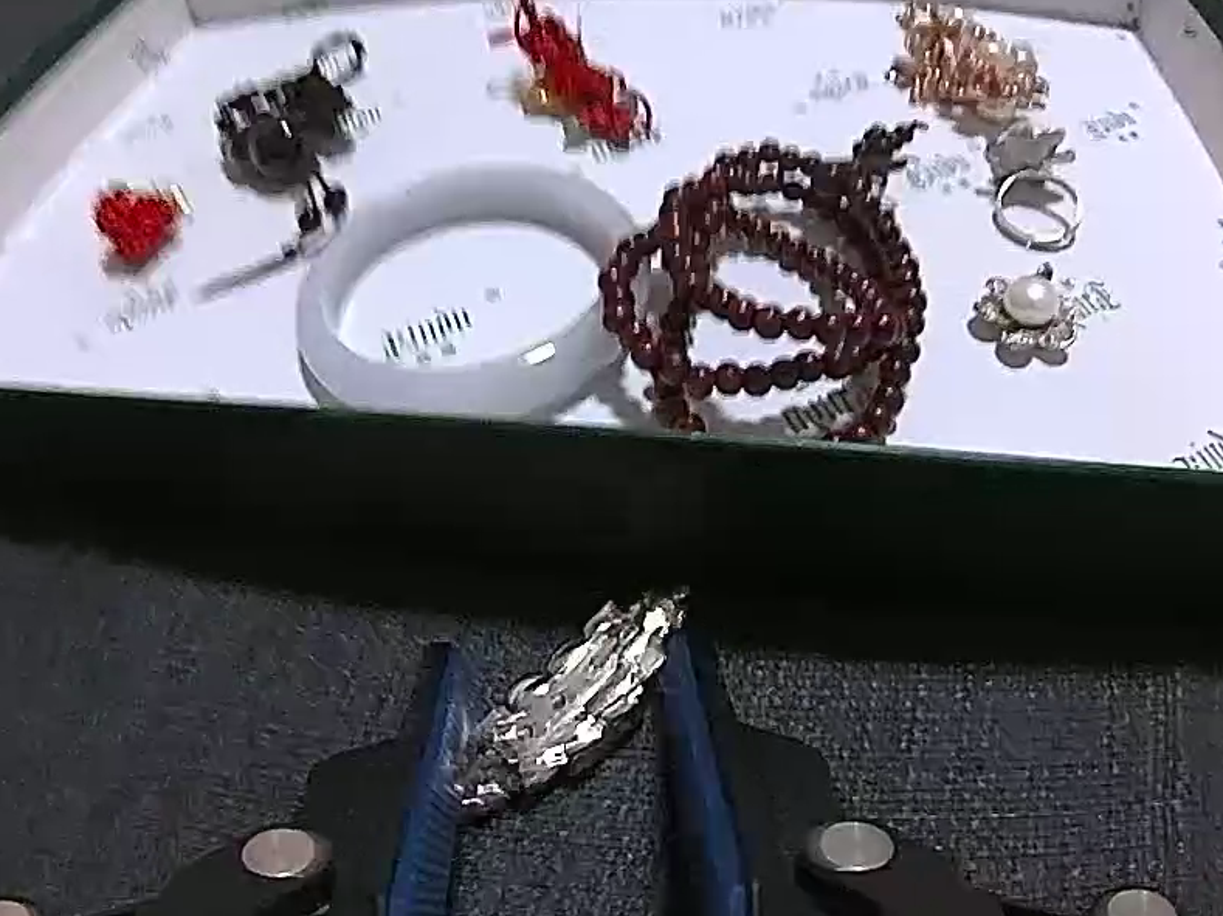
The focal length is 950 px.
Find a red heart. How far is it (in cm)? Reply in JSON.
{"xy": [138, 219], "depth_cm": 20.4}
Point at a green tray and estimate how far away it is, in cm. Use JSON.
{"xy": [634, 482], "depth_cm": 11.9}
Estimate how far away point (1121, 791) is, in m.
0.109
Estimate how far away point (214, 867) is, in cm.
7.4
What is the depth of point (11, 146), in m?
0.228
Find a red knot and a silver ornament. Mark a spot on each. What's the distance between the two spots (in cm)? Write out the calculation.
Red knot: at (572, 64), depth: about 21.9 cm
Silver ornament: at (580, 699), depth: about 12.5 cm
Offset in the image plane: about 12.6 cm
Depth offset = 21.9 - 12.5 = 9.4 cm
Total distance = sqrt(offset in the image plane^2 + depth offset^2) = sqrt(12.6^2 + 9.4^2) = 15.7 cm
